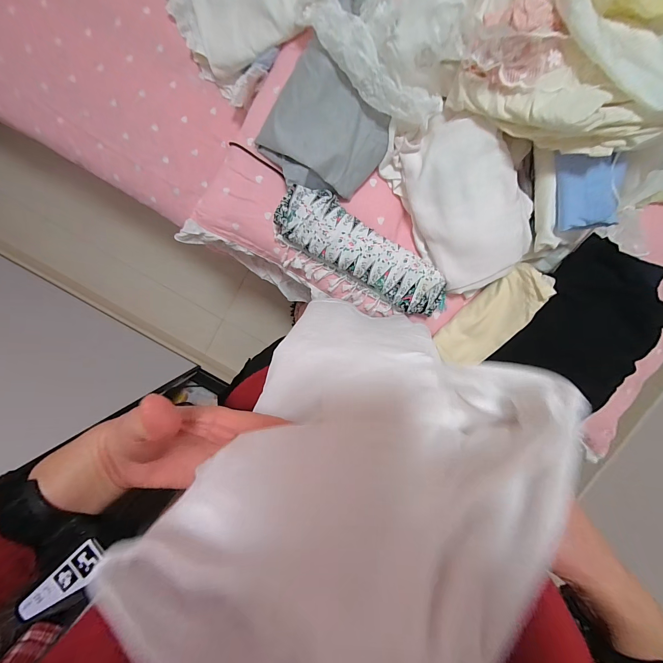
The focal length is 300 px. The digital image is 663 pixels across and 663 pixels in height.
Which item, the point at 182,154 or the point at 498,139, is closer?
the point at 498,139

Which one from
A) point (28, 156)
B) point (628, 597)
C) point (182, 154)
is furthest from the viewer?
point (28, 156)

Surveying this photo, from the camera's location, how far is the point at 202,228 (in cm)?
60.4

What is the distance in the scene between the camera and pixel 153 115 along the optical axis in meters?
0.64

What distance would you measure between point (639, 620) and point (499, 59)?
22.48 inches

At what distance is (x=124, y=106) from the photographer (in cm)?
64.1

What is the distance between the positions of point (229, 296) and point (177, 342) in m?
0.28

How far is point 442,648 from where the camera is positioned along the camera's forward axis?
9.4 cm

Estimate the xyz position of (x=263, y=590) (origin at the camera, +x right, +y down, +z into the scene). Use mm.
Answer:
(-26, 99, 115)

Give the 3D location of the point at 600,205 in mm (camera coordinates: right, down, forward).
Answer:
(391, -183, 438)

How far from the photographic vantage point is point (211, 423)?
0.22 m

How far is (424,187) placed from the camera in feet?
1.67

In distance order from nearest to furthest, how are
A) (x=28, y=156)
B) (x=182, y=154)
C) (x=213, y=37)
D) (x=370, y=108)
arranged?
(x=370, y=108)
(x=213, y=37)
(x=182, y=154)
(x=28, y=156)

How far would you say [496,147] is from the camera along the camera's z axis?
0.45 metres

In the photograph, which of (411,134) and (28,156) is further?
(28,156)

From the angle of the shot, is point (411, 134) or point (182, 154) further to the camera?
point (182, 154)

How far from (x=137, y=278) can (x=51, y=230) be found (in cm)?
38.1

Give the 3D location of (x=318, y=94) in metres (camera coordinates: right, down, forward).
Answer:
(-0.021, -0.374, 0.476)

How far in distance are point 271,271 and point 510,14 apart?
547 millimetres

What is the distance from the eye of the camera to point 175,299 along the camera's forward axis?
1.21 meters

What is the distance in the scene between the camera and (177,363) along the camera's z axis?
3.595 feet

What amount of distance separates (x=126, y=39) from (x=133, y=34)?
0.02 m

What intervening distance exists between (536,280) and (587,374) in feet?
0.60
